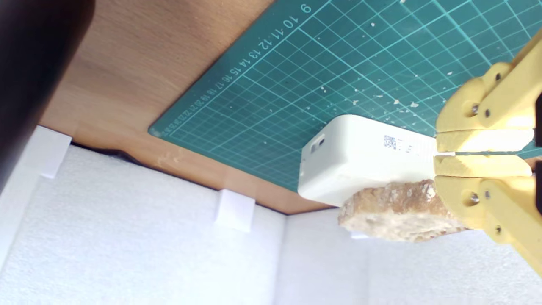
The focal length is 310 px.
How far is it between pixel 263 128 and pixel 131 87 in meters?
0.148

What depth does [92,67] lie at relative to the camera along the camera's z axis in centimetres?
31.1

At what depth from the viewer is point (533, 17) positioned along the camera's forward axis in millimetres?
183

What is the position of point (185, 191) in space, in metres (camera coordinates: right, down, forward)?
(-0.140, 0.057, 0.576)

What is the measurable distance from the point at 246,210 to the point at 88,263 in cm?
28.2

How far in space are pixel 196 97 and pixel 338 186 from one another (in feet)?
0.569

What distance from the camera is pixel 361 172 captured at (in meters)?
0.293

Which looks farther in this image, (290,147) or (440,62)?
(290,147)

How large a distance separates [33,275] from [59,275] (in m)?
0.033

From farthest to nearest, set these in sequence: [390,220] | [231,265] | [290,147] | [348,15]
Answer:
1. [231,265]
2. [290,147]
3. [390,220]
4. [348,15]

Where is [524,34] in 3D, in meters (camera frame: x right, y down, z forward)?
(0.169, -0.081, 0.197)

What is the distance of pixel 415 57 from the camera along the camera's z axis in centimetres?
23.2

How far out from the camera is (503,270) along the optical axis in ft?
1.183

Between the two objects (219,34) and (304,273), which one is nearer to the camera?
(219,34)

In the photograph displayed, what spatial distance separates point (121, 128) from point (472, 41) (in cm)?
40.4

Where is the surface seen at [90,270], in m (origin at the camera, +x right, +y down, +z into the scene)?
(-0.250, 0.160, 0.462)

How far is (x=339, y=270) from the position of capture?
0.546 metres

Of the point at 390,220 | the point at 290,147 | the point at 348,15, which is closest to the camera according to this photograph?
the point at 348,15

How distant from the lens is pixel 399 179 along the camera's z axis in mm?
298

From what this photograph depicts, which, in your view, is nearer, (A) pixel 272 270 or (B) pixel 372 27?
(B) pixel 372 27

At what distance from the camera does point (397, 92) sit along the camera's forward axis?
0.893 ft

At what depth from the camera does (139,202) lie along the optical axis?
0.526 m

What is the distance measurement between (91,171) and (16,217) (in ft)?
0.378
